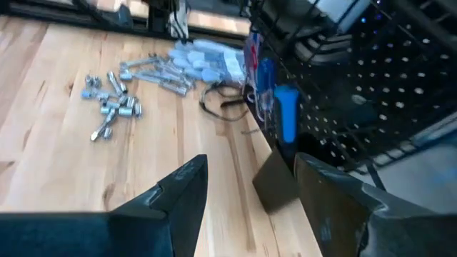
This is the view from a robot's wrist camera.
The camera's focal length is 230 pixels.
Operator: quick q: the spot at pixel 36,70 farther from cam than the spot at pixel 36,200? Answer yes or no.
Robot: yes
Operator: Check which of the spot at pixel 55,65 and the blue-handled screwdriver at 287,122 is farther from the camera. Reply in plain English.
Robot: In this photo, of the spot at pixel 55,65 and the blue-handled screwdriver at 287,122, the more distant one is the spot at pixel 55,65.
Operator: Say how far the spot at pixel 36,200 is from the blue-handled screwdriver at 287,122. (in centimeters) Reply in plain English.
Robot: The 3D distance between the spot at pixel 36,200 and the blue-handled screwdriver at 287,122 comes to 40.1 cm.
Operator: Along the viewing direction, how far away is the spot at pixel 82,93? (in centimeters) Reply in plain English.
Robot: The photo places the spot at pixel 82,93 at a depth of 48.6 cm.
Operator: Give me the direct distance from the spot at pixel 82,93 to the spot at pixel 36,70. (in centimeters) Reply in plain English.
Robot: The estimated distance from the spot at pixel 36,70 to the spot at pixel 82,93 is 11.6 cm.
